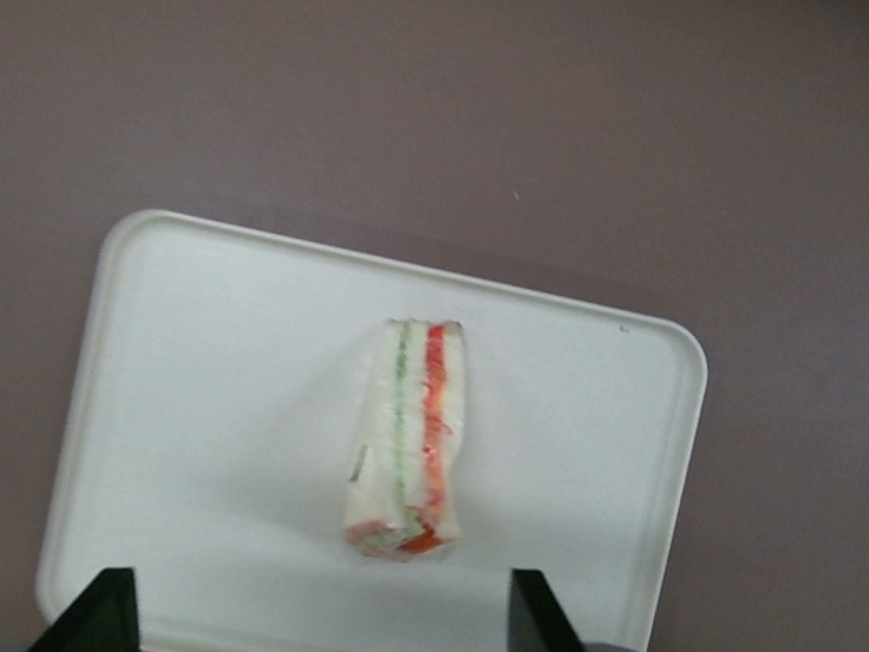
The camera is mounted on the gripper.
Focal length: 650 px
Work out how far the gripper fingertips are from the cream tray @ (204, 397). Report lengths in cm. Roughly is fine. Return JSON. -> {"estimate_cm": 25}
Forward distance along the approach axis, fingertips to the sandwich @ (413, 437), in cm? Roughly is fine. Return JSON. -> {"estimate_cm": 24}
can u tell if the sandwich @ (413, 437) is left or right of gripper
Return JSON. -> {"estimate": "right"}
